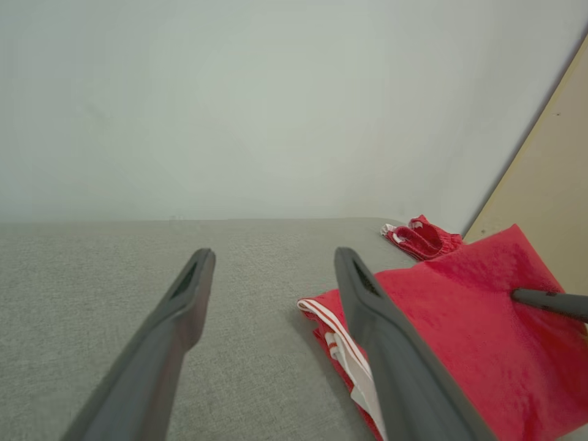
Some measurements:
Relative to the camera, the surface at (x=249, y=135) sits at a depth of 56.2 cm.
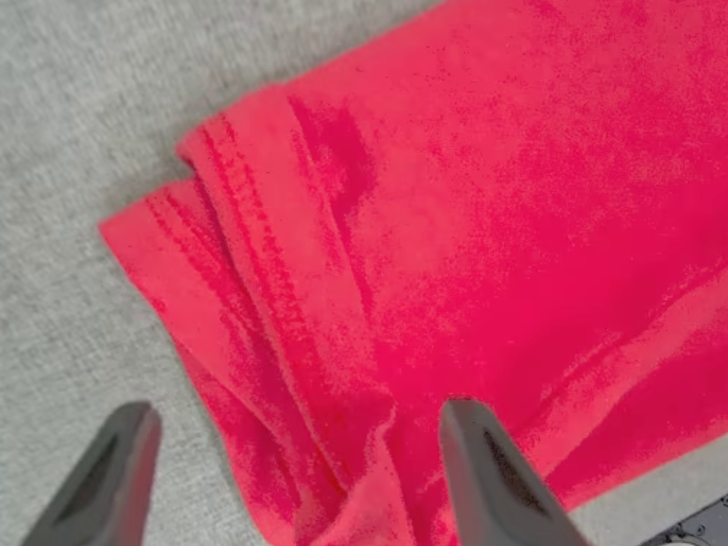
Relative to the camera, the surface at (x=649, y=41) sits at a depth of 17.1 cm.
